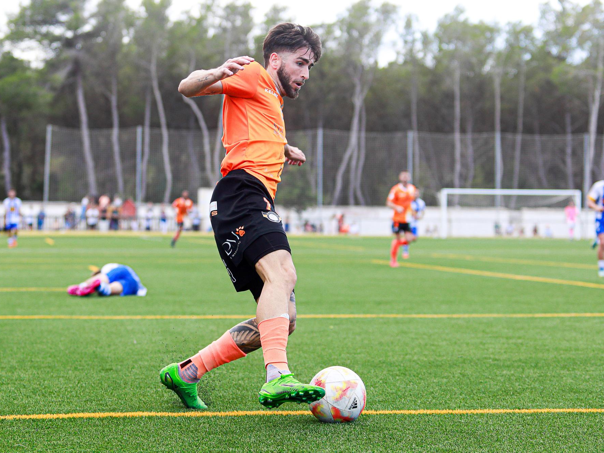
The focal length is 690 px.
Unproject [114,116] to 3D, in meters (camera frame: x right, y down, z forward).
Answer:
(-14.27, -8.35, 52.36)

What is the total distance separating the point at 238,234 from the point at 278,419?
91cm

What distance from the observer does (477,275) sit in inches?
487

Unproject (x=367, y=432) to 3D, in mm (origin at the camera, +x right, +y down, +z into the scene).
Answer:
(292, 916, 3062)

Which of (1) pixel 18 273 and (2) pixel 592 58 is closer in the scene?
(1) pixel 18 273

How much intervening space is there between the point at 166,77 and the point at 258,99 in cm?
5182

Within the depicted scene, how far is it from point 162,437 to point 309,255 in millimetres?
16096

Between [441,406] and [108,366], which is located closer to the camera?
[441,406]

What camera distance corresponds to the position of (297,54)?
3385mm

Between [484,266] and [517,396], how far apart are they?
1159cm

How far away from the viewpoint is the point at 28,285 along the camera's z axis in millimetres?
10153

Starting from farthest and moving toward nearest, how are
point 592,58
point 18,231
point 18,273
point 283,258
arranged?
1. point 592,58
2. point 18,231
3. point 18,273
4. point 283,258

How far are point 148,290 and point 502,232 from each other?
112 ft

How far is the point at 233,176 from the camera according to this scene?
10.7 feet

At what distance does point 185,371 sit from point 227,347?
0.24 m

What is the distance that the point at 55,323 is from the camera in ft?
21.2

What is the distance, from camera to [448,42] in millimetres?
55735

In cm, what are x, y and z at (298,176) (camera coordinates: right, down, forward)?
(-21, -300, 4156)

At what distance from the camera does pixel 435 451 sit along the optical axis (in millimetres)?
2773

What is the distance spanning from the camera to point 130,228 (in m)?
40.2

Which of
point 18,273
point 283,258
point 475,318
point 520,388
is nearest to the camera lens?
point 283,258

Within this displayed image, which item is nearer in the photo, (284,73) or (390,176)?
(284,73)

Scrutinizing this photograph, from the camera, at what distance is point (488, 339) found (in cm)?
568
